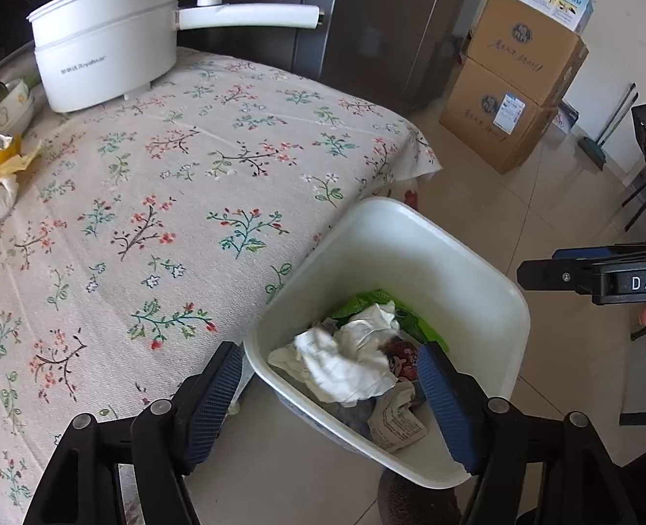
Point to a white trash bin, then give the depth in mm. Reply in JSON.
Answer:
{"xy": [481, 276], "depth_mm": 278}

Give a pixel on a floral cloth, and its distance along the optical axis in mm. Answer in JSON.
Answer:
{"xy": [145, 232], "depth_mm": 199}

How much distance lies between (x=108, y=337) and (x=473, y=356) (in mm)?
385

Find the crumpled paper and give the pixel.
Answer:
[347, 359]

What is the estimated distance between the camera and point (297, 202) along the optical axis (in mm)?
234

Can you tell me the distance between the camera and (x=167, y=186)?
0.227m

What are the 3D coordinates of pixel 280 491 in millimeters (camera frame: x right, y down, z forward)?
(-70, 357, 366)

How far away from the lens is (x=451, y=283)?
310 mm

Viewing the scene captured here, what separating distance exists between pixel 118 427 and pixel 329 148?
0.279 meters

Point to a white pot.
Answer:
(106, 51)

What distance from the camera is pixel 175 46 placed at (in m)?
0.337

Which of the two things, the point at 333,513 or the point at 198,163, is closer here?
the point at 198,163

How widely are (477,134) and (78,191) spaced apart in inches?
47.62

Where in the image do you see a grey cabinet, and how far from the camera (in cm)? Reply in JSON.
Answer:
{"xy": [388, 12], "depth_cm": 48.6}

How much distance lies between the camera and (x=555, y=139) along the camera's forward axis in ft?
4.983

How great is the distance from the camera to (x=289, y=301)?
241 millimetres

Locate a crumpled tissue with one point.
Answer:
(1, 202)

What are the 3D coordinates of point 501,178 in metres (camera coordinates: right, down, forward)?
(0.683, -0.327, 0.974)

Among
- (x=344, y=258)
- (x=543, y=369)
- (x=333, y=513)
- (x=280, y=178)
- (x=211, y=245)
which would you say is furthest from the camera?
(x=543, y=369)

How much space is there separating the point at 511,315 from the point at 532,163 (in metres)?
1.317

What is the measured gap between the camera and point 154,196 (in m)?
0.219

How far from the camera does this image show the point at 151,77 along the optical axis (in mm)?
320

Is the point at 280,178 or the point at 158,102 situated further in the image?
the point at 158,102
